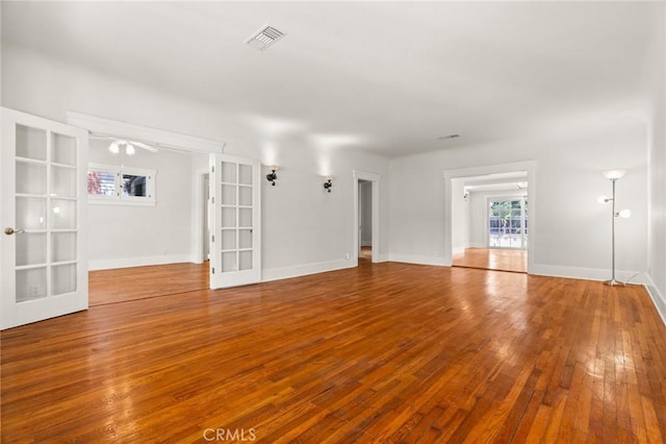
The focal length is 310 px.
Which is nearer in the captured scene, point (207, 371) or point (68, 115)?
point (207, 371)

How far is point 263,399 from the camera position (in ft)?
6.17

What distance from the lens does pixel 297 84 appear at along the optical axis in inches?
155

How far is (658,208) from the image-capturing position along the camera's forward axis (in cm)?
381

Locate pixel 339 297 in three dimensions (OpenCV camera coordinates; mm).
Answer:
(97, 1087, 4480)

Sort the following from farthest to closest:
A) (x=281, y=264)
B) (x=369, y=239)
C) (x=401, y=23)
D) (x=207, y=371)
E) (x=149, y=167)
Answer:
(x=369, y=239)
(x=149, y=167)
(x=281, y=264)
(x=401, y=23)
(x=207, y=371)

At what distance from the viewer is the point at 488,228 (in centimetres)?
1316

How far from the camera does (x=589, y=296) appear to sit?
14.7 feet

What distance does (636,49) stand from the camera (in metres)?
3.15

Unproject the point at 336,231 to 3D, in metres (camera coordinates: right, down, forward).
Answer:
(0.08, 0.23, 7.21)

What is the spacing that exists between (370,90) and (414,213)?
15.4 feet

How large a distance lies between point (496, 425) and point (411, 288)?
3.47 meters

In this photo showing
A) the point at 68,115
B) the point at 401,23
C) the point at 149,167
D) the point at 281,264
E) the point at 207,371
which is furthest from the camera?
the point at 149,167

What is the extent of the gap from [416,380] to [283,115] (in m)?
4.25

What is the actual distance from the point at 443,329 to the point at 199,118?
448cm

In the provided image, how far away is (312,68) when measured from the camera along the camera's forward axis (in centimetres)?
354

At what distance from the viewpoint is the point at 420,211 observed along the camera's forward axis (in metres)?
8.16

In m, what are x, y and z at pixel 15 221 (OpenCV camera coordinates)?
(-3.23, -0.01, 3.16)

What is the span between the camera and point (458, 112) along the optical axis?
16.3 ft

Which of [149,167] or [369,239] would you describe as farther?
[369,239]

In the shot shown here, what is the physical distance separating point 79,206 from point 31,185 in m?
0.47

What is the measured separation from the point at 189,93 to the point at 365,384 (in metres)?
4.19
